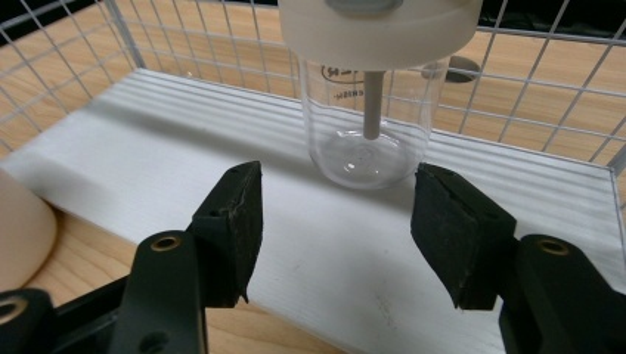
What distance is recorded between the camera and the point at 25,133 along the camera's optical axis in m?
0.287

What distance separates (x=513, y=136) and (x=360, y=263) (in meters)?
0.160

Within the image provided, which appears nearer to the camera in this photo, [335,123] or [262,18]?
[335,123]

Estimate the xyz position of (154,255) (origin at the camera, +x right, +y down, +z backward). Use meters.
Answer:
(-0.032, 0.016, -0.064)

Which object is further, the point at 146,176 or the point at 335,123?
the point at 146,176

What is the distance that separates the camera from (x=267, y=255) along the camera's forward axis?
6.57 inches

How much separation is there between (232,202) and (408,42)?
0.082 m

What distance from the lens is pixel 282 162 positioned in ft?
0.692

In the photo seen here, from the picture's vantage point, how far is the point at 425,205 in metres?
0.096

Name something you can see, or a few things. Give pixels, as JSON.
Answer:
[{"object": "clear bottle", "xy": [366, 111]}]

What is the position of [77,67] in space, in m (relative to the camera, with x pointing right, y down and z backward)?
(-0.270, -0.126, -0.366)

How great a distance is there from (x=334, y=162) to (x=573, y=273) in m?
0.121

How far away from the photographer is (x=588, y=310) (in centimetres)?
5.3

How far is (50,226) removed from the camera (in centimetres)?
19.9

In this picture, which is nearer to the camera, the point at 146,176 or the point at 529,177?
the point at 529,177

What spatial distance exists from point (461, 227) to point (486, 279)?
1.3 centimetres

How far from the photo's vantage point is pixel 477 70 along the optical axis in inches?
11.56

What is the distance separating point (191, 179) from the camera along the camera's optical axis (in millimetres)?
209
